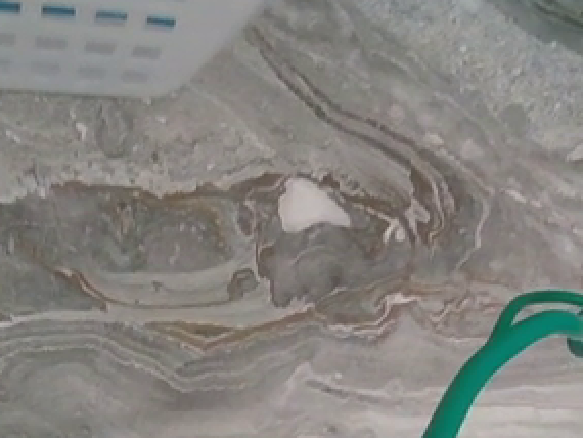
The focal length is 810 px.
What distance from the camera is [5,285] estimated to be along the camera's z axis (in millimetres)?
196

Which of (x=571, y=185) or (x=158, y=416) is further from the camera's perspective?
(x=571, y=185)

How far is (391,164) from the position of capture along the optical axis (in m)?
0.255

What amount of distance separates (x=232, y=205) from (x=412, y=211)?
0.187 ft

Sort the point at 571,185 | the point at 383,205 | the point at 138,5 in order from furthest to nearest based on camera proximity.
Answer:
the point at 571,185
the point at 383,205
the point at 138,5

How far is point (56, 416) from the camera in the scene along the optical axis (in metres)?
0.184

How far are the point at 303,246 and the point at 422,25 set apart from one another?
0.111 meters

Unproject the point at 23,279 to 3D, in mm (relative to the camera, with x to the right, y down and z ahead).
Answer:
(-62, 15, 198)

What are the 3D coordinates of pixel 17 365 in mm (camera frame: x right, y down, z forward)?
(-61, 33, 187)

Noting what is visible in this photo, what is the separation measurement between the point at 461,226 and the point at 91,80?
0.116 metres

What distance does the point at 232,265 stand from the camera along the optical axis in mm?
218

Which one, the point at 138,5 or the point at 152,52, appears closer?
the point at 138,5

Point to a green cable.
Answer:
[449, 404]

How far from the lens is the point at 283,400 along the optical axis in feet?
0.664

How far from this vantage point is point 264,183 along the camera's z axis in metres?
0.235

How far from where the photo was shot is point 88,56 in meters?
0.197

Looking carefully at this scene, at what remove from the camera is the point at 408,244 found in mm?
241
